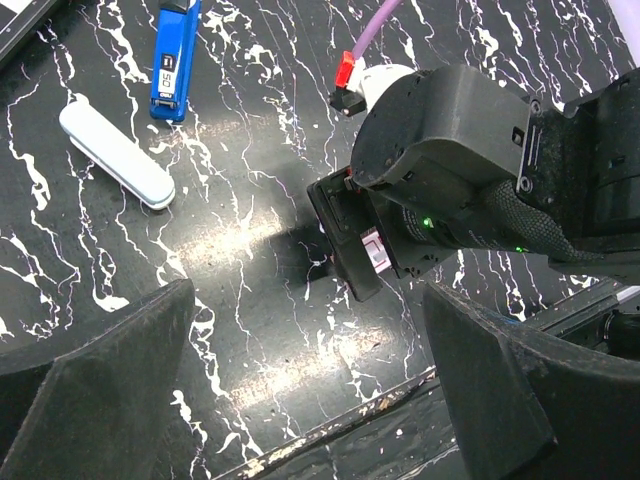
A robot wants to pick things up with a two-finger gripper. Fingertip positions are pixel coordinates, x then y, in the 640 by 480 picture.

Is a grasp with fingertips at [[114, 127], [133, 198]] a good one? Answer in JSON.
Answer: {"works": false, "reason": "finger_hits_object"}

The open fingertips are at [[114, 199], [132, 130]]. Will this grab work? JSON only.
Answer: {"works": true}

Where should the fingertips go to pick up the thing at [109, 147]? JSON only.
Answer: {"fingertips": [[102, 183], [144, 144]]}

